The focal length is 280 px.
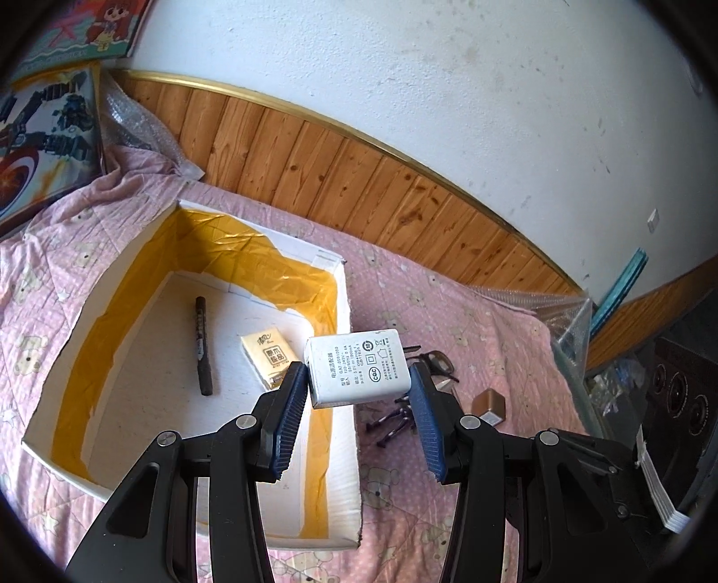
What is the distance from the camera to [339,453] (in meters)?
0.18

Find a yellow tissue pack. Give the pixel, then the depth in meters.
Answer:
(269,356), 0.298 meters

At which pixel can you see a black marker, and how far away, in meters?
[203, 354], 0.270 meters

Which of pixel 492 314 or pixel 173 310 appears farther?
pixel 492 314

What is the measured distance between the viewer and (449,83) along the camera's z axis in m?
0.43

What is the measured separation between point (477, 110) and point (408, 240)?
37.0 centimetres

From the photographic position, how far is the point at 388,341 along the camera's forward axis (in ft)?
0.39

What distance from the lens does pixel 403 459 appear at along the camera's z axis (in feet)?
1.00

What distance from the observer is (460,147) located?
0.53 metres

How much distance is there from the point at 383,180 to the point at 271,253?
36.2 cm

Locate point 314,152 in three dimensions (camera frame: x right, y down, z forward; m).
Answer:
(-0.086, -0.306, 0.524)

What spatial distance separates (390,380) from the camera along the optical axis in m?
0.11

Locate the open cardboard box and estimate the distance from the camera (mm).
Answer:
(345, 314), 270 mm

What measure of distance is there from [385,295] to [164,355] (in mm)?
407

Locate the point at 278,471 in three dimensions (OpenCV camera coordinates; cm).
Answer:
(-2.2, 5.0, 6.6)

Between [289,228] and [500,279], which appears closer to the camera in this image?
[289,228]

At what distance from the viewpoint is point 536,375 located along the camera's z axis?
0.62 m

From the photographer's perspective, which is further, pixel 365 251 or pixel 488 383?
pixel 365 251

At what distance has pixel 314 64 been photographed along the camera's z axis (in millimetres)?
400

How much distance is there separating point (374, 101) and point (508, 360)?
0.67 m

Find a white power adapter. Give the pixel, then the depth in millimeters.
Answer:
(359,367), 111 millimeters
